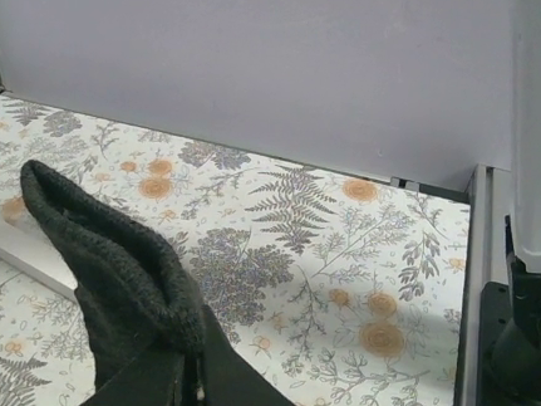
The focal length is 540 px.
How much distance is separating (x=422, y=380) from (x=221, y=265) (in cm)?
21.2

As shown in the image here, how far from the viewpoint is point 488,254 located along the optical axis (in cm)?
58.8

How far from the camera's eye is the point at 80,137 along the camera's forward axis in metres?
0.702

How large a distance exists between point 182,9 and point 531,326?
21.45 inches

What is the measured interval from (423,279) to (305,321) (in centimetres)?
13.5

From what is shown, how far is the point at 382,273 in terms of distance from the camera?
1.815 feet

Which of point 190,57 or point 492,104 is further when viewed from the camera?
point 190,57

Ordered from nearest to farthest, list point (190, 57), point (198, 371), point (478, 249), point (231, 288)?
point (198, 371)
point (231, 288)
point (478, 249)
point (190, 57)

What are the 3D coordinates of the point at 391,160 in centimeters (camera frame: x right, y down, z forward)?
(15.6, -5.5, 74.9)

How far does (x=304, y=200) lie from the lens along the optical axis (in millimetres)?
635

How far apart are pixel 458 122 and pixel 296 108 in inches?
7.88

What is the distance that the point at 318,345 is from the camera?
47.5 centimetres

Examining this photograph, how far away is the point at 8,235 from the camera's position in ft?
1.689

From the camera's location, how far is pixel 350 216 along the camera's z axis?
621mm

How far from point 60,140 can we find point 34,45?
0.201m

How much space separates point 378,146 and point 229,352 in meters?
0.663

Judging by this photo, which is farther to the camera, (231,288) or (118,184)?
(118,184)

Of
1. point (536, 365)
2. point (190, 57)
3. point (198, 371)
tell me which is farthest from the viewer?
point (190, 57)

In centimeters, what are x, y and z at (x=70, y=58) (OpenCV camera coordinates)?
(-29.9, -21.5, 79.0)

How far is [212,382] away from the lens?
8.9 cm

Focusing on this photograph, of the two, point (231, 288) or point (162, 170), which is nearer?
point (231, 288)

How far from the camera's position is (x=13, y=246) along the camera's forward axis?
0.504 m

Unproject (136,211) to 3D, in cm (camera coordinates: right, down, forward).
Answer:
(-15.2, 1.0, 59.2)
